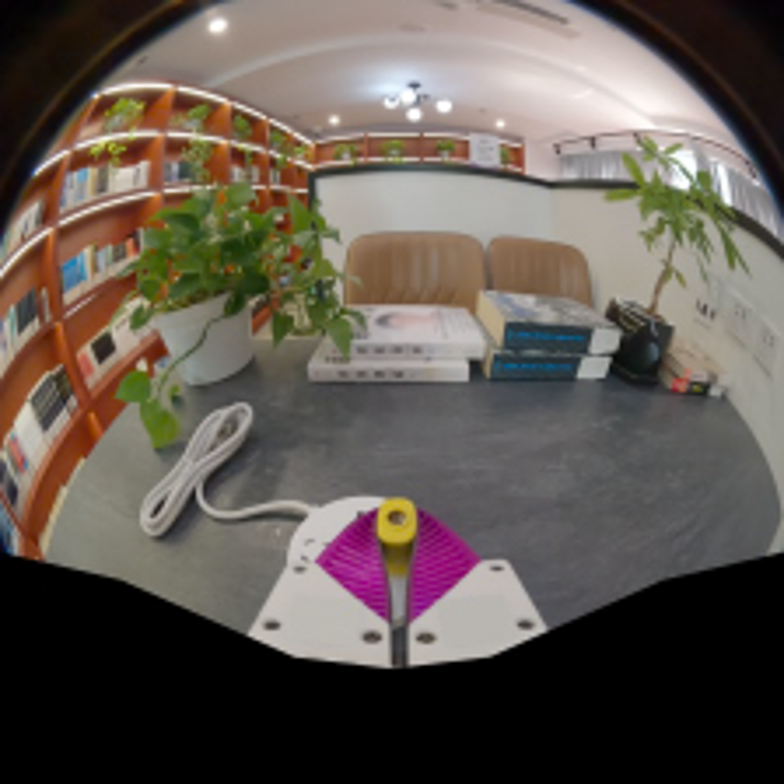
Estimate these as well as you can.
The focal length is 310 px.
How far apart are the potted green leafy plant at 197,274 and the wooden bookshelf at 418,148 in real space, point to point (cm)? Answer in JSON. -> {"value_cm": 488.2}
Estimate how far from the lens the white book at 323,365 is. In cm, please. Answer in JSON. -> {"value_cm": 40.2}
